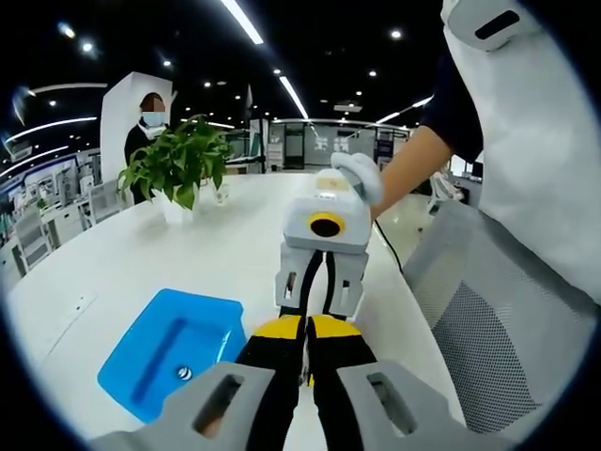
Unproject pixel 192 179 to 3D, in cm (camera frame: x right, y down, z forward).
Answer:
(-31.9, -13.1, 49.3)

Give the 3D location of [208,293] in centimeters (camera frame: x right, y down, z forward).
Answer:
(-15.5, 10.9, 27.9)

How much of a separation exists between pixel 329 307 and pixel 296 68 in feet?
14.164

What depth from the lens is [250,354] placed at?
0.065 meters

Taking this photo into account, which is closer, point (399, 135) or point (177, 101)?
point (177, 101)

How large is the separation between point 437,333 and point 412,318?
0.191 feet

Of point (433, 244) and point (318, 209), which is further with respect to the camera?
point (433, 244)

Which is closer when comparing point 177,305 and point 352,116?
point 177,305

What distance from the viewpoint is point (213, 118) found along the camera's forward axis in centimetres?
428.6

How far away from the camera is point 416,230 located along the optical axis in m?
2.578

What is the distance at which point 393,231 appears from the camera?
100.92 inches

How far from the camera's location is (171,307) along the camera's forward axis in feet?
0.660

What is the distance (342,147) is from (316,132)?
33.41 inches

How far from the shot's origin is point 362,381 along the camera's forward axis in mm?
45

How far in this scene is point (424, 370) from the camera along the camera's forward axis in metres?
0.146

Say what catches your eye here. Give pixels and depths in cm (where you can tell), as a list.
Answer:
- plant (179, 164): 40.8 cm
- chair (498, 320)

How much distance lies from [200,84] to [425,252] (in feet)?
15.333

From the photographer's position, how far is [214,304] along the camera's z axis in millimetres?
198
